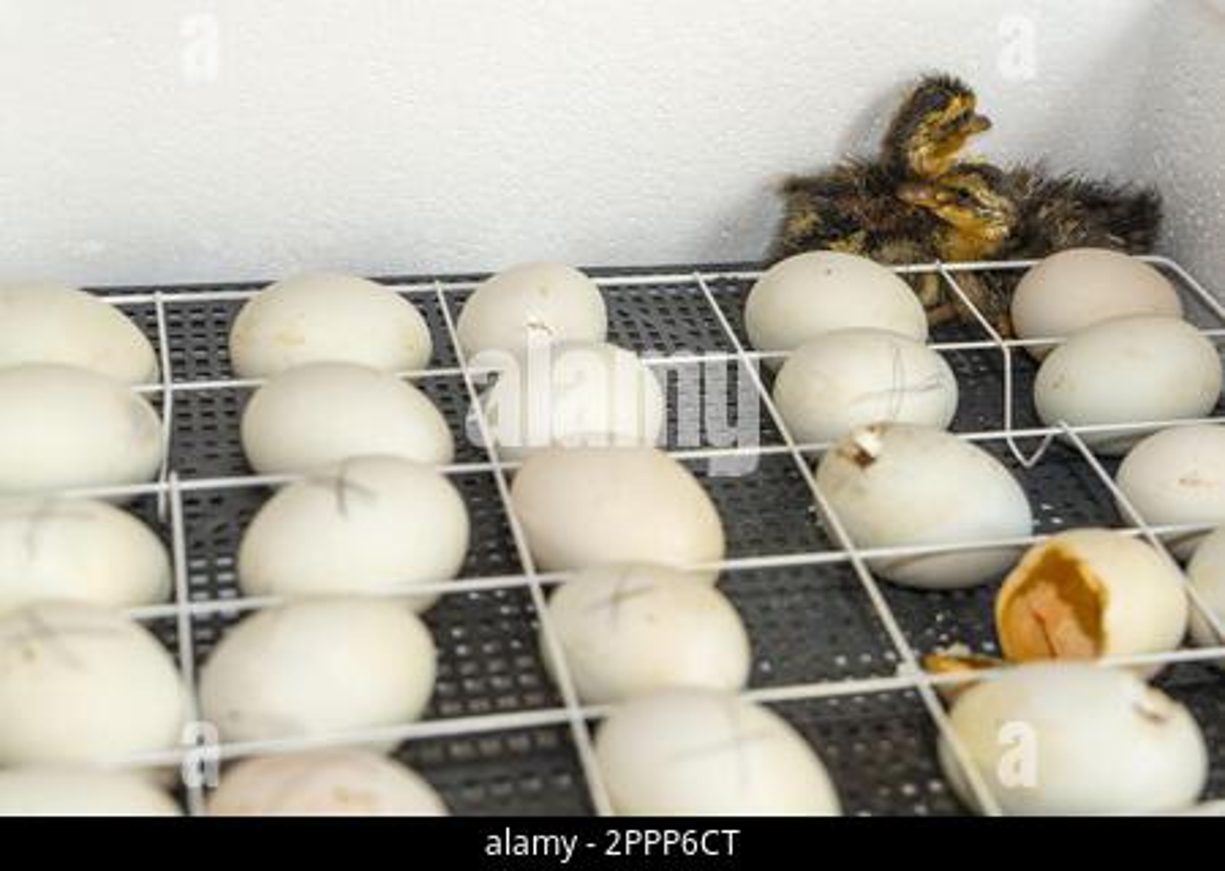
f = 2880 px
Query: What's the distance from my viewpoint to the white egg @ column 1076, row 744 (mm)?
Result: Looks like 709 millimeters.
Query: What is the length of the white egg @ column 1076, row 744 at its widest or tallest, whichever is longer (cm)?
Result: Approximately 6.3 centimeters.
